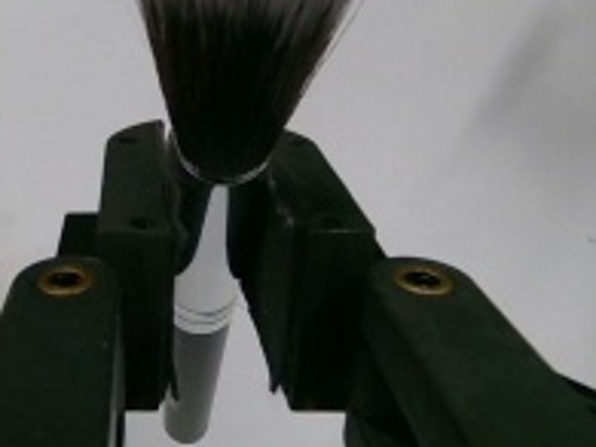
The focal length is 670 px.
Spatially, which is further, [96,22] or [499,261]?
[96,22]

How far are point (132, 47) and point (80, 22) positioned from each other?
0.134ft

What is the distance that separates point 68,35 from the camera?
38.3 centimetres

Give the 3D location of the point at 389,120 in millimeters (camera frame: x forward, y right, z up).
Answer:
(374, 48, 56)

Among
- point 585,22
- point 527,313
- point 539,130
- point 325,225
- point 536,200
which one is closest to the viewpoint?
point 325,225

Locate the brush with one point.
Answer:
[233,90]

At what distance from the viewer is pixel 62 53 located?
37.3 cm

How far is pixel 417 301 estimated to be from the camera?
2.97 inches

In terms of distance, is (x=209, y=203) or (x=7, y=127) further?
(x=7, y=127)

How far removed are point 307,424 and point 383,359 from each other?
0.203 m

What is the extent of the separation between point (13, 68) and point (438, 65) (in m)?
0.249

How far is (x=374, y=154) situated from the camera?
358 millimetres

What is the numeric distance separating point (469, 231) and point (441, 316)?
0.271 m

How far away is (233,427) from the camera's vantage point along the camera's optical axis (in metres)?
0.262

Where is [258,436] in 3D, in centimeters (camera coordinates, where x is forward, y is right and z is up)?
(26.2, -1.6, -8.1)

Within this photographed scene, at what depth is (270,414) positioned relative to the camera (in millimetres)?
268

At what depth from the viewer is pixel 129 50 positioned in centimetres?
38.3

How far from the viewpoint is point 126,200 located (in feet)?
0.275
